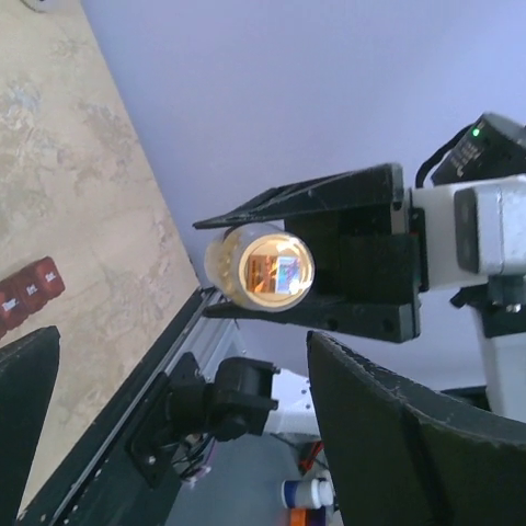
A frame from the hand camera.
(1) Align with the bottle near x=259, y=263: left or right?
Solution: right
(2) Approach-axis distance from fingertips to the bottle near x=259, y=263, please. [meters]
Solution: 0.061
